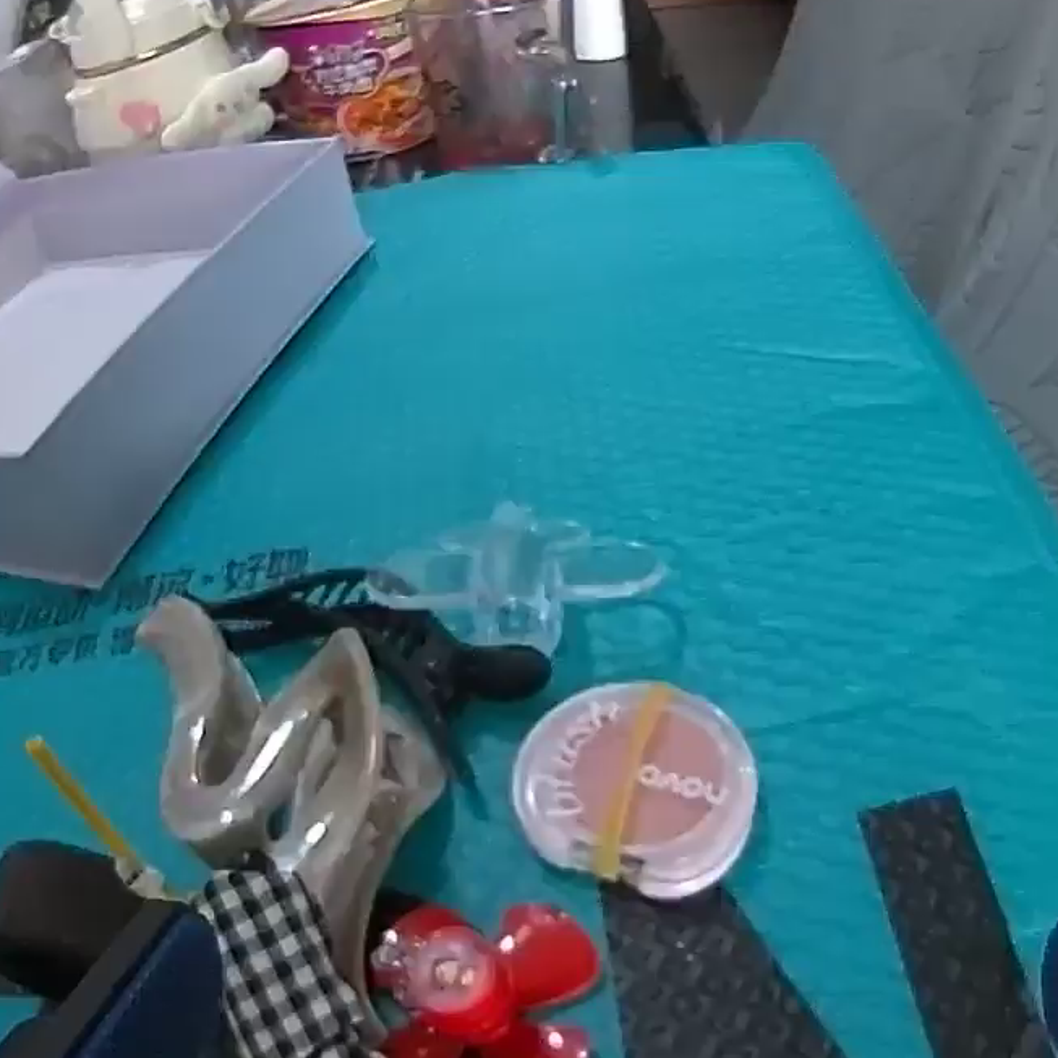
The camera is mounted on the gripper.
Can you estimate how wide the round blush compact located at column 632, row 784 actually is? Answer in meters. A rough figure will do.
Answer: approximately 0.06m
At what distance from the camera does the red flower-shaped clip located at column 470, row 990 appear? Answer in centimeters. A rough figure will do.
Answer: approximately 17cm
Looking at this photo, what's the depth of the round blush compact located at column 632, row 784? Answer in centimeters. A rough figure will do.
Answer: approximately 22cm
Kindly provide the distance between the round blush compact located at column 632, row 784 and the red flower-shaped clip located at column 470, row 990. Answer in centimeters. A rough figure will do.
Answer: approximately 6cm
